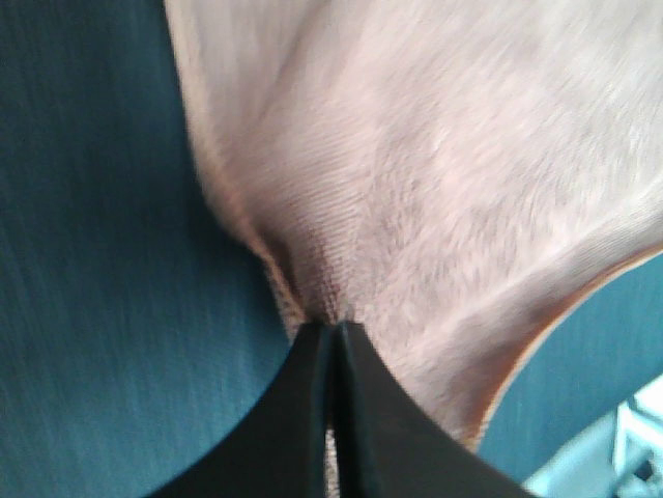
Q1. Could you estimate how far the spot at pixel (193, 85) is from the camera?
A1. I'd say 122 mm.

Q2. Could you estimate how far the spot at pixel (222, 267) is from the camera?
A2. I'd say 139 mm.

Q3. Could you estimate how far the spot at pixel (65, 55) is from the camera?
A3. I'd say 107 mm.

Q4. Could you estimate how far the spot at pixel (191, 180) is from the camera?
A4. I'd say 128 mm.

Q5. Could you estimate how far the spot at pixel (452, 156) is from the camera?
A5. I'd say 169 mm.

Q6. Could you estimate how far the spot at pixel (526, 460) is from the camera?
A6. I'd say 264 mm.

